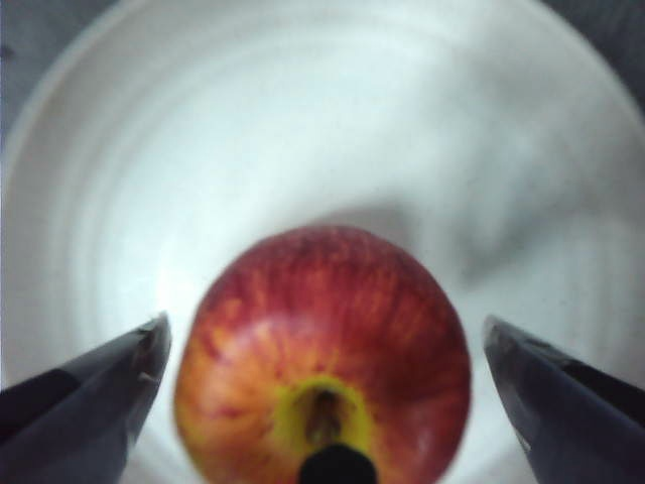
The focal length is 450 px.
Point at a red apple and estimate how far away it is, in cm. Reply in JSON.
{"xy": [325, 353], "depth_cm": 8.7}
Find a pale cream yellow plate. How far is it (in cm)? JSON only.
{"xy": [151, 152], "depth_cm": 14.7}
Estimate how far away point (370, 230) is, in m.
0.151
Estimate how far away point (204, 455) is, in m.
0.093
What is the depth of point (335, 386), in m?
0.090
